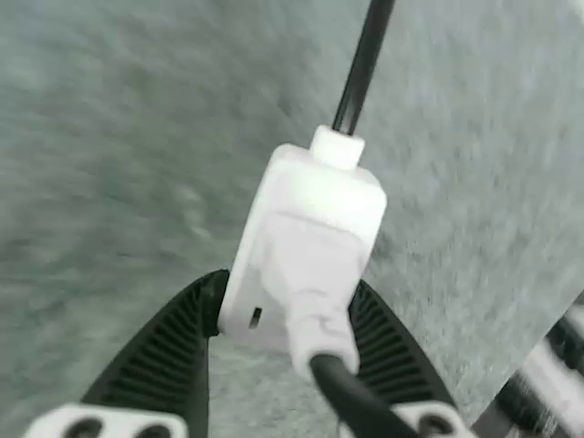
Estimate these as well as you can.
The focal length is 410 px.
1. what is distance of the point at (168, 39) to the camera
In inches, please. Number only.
6.7
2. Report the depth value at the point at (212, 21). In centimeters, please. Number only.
17.6
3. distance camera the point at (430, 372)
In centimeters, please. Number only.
8.6
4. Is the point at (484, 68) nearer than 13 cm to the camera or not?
no
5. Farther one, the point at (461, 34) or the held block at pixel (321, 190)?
point at (461, 34)
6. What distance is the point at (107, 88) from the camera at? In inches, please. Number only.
6.4
